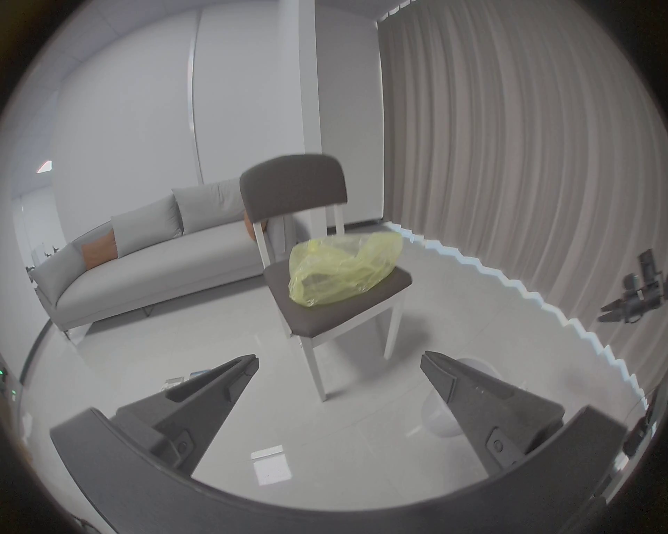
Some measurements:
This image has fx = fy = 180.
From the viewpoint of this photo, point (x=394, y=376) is 66 cm away.
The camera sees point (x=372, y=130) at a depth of 178 cm.
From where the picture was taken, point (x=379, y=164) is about 202 cm away.
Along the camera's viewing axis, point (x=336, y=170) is 64 cm out.
